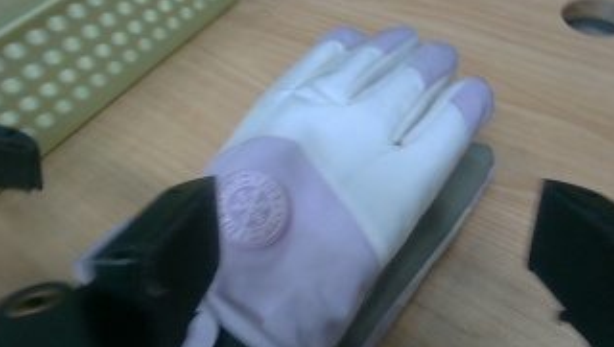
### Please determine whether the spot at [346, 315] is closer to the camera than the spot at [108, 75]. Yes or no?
Yes.

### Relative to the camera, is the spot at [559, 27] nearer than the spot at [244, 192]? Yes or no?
No.

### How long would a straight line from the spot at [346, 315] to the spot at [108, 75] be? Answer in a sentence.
Measured point to point, the spot at [346, 315] and the spot at [108, 75] are 26.4 centimeters apart.

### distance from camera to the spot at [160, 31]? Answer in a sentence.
The camera is separated from the spot at [160, 31] by 33.3 centimeters.

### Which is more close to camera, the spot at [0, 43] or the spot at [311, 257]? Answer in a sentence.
In the comparison between the spot at [0, 43] and the spot at [311, 257], the closer to the camera is the spot at [311, 257].

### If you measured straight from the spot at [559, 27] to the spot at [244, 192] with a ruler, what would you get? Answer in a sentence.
The distance of the spot at [559, 27] from the spot at [244, 192] is about 27.6 centimeters.

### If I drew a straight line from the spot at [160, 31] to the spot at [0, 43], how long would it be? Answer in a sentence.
The actual distance between the spot at [160, 31] and the spot at [0, 43] is close to 10.9 centimeters.

